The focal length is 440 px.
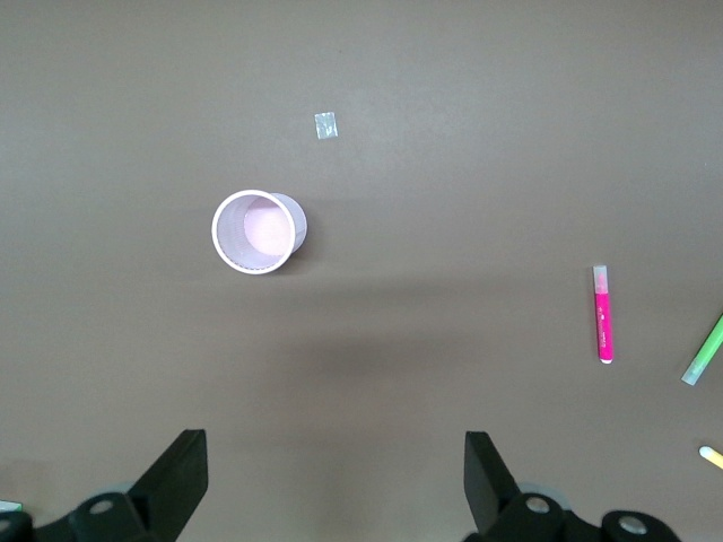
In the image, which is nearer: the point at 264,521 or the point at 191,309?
the point at 191,309

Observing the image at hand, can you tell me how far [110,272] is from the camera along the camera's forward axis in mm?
588

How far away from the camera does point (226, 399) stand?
623 millimetres

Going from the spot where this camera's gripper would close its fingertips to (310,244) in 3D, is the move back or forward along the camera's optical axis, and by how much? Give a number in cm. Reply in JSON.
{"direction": "forward", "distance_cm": 40.7}

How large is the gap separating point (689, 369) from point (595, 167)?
0.306 m

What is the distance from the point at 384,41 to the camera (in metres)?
0.511

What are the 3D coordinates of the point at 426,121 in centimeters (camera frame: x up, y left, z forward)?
(18.7, -7.4, 52.9)

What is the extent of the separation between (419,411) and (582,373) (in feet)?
0.750

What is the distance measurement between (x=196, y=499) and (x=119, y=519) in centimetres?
4.6

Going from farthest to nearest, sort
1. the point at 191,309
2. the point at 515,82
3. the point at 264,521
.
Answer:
the point at 264,521
the point at 191,309
the point at 515,82

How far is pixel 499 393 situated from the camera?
0.606 metres

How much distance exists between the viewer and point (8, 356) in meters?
0.620

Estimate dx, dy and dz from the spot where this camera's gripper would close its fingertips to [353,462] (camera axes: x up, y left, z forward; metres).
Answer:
(-0.211, 0.007, 0.475)

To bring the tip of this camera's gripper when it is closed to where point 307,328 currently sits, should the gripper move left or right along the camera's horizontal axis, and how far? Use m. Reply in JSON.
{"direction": "left", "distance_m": 0.067}

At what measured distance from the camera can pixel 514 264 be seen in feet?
1.854

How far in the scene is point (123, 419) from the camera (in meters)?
0.637

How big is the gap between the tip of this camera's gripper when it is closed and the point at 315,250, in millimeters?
422

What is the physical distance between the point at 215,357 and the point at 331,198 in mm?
275

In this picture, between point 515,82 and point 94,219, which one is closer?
point 515,82

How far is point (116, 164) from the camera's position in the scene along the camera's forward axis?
0.556 m

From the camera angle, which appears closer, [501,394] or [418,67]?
[418,67]

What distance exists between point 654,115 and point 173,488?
0.617m

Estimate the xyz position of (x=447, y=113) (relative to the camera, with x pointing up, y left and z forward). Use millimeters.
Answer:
(196, -100, 525)

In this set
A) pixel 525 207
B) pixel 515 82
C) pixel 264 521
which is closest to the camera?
pixel 515 82

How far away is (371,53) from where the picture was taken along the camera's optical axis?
20.28 inches

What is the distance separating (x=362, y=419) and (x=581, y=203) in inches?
16.16

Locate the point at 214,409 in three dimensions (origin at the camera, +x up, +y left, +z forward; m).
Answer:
(-0.192, 0.217, 0.627)
